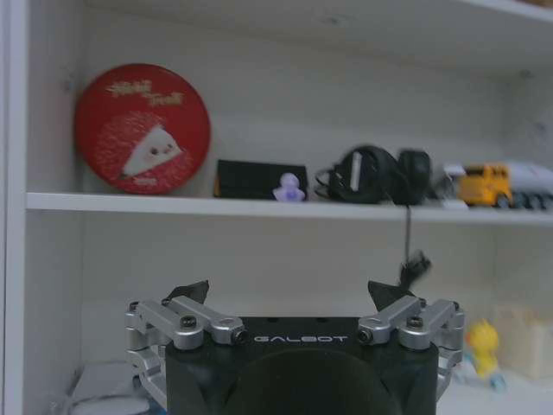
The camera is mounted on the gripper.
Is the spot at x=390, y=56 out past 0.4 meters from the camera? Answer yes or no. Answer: Yes.
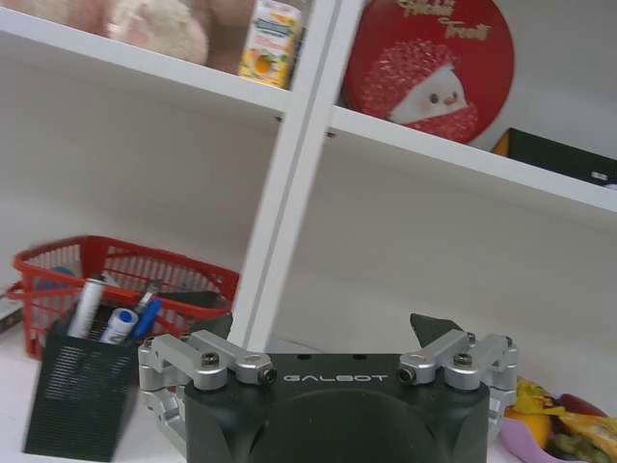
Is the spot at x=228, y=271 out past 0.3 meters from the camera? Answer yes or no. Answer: Yes.
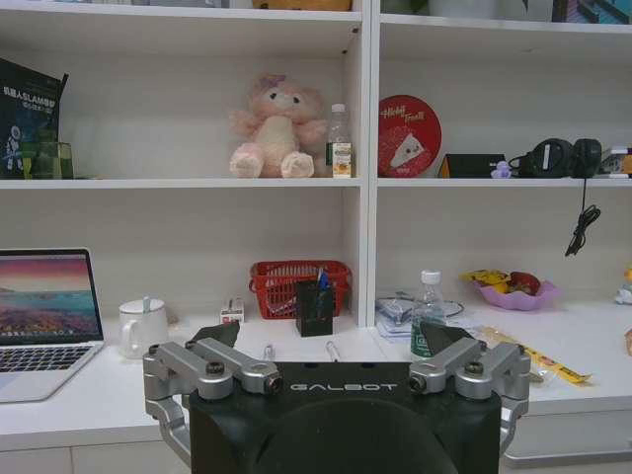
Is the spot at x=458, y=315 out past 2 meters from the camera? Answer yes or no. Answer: No.
